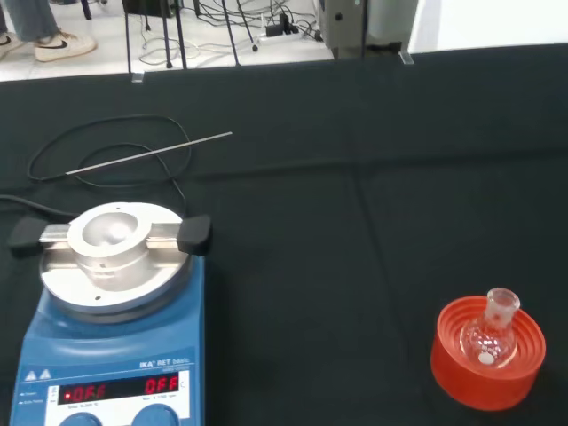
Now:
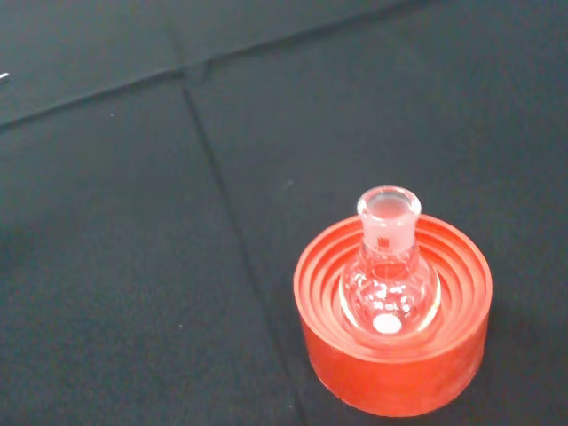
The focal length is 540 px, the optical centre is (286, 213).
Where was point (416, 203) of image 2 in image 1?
[518, 302]
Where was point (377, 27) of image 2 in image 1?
[492, 164]
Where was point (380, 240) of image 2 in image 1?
[495, 315]
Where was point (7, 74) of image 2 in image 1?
[231, 133]
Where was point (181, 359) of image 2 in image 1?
[356, 351]
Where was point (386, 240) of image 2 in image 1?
[498, 316]
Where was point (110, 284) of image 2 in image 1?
[312, 297]
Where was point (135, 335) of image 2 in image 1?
[328, 331]
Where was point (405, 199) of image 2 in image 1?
[512, 298]
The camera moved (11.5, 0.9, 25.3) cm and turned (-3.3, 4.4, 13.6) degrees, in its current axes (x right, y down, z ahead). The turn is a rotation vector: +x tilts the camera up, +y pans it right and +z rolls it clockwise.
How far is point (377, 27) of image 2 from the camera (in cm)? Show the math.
Match in image 1: (492, 164)
Lens distortion: small
With the camera's turn undone = (492, 164) rotated by (3.3, -4.4, -13.6) degrees = (427, 93)
Shift in y = 93 − 27 = 66 px
Pixels from centre = 93 − 213 = -120 px
Depth = (focal length × move down − pixels from centre × move ahead) ÷ shift = (540 × 0.9 − (-120) × 25.3) ÷ 66 = (486 − (-3036)) ÷ 66 = 3522 ÷ 66 = 53.4 cm
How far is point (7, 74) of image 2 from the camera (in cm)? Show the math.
Match in image 1: (231, 133)
Lens distortion: small
With the camera's turn undone = (231, 133) rotated by (3.3, -4.4, -13.6) degrees = (167, 121)
Shift in x = 167 − 7 = 160 px
Pixels from centre = 167 − 286 = -119 px
Depth = (focal length × move right − pixels from centre × move ahead) ÷ shift = (540 × 11.5 − (-119) × 25.3) ÷ 160 = (6210 − (-3010.7)) ÷ 160 = 9220.7 ÷ 160 = 57.6 cm
